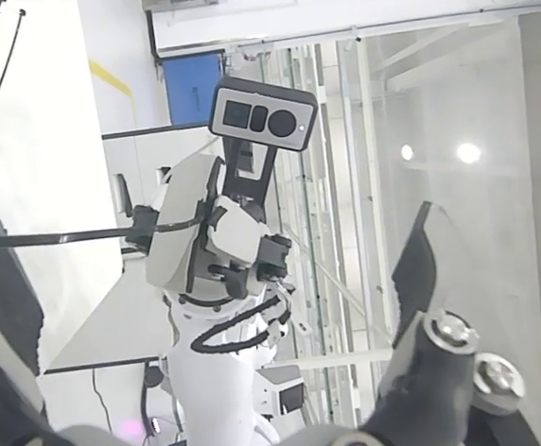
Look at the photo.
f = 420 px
When you look at this photo, can you tell me which of the two, the spot at pixel (113,14) or the spot at pixel (416,11), is positioned farther away from the camera that took it? The spot at pixel (416,11).
Who's closer to the camera, the spot at pixel (363,270) or the spot at pixel (144,50)? The spot at pixel (144,50), by the look of it.
Is the spot at pixel (249,129) more remote from the camera than the spot at pixel (458,202)? Write 1 for yes and 0 for no. 0
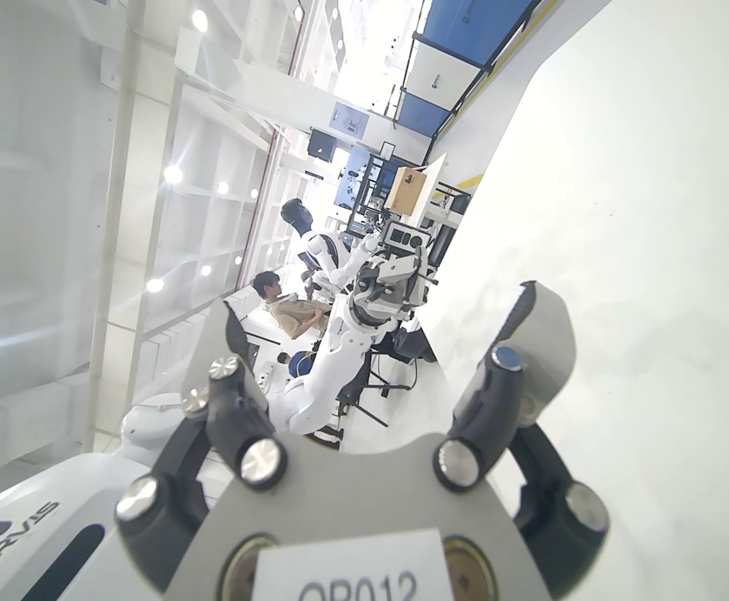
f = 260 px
When you look at this photo, can you tell me which of the two, the bench located at (627,169) or the spot at pixel (274,139), is positioned farther away from the camera that took it? The spot at pixel (274,139).
Who's closer to the camera, the spot at pixel (573,320) or the spot at pixel (183,266)? The spot at pixel (573,320), by the look of it.
Is the spot at pixel (574,258) more remote from the camera than the spot at pixel (206,202)? Write 1 for yes and 0 for no. 0
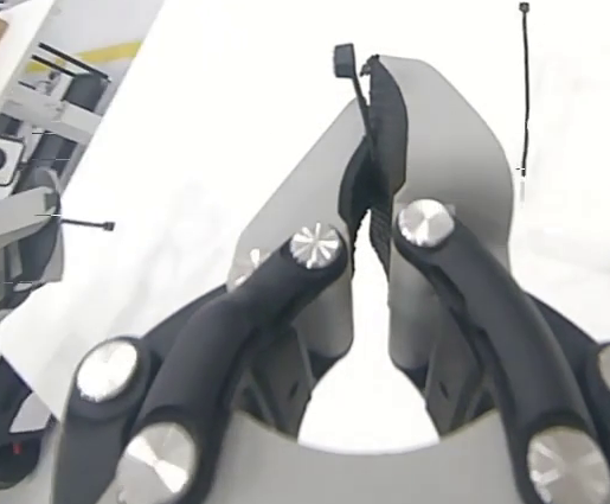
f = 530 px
When you look at this photo, can you tell me which of the two, the spot at pixel (427,141) or the spot at pixel (361,447), is positioned farther away from the camera that took it? The spot at pixel (361,447).
Who's closer to the camera, the spot at pixel (500,46) or the spot at pixel (119,314)? The spot at pixel (500,46), by the look of it.
Is the spot at pixel (218,419) more remote from the camera than the spot at pixel (393,7)? Write 1 for yes and 0 for no. 0
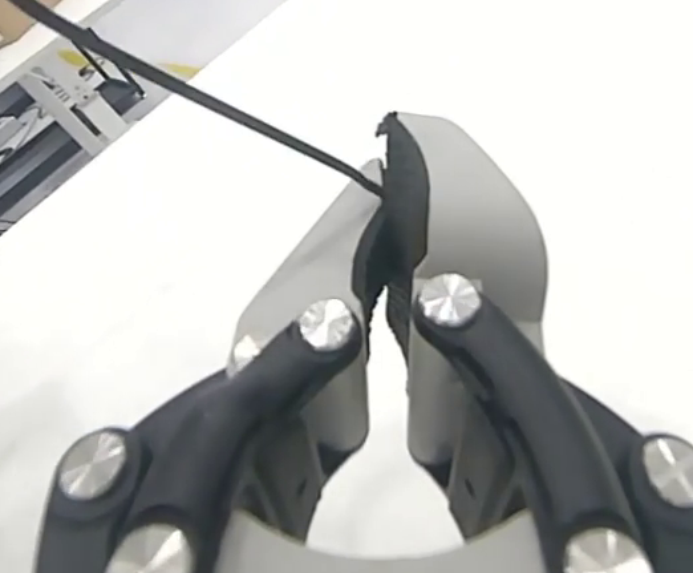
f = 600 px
When you look at this photo, can you tell me which of the two, the spot at pixel (39,472) or the spot at pixel (467,344), is positioned farther away from the camera that took it? The spot at pixel (39,472).
Who's closer to the camera, the spot at pixel (460,428) or the spot at pixel (299,48)? The spot at pixel (460,428), by the look of it.
Is the spot at pixel (260,329) more remote from the camera than the spot at pixel (595,189)? Write 1 for yes and 0 for no. 0
